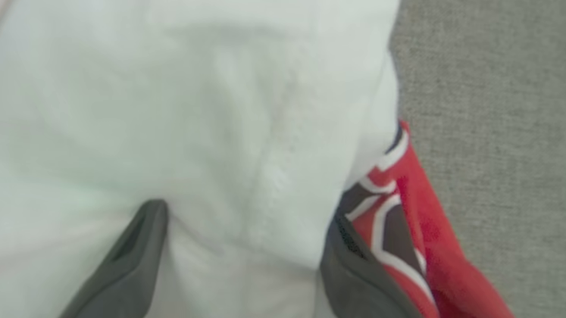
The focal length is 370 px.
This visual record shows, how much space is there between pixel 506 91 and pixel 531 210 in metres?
0.039

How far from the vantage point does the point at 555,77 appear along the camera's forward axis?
0.137 meters

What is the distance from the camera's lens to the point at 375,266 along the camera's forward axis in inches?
3.22

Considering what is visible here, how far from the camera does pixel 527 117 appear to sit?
0.433 ft

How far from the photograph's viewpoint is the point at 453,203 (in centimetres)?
12.1

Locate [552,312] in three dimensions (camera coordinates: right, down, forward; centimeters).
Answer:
(8.5, 4.9, 12.4)

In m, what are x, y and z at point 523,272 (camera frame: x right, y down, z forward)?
(0.075, 0.036, 0.124)

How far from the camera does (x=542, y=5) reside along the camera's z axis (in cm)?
14.1

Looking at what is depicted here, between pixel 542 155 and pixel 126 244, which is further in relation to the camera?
pixel 542 155

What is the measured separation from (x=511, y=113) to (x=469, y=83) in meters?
0.017

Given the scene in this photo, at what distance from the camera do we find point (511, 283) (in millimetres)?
122

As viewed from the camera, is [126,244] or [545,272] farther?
[545,272]

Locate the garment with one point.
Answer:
(164,78)

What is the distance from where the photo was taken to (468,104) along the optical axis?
12.8 centimetres

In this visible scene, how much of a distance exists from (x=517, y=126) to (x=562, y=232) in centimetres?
3.7

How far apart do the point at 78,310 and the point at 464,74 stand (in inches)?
5.06

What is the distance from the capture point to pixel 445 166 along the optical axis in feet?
0.402
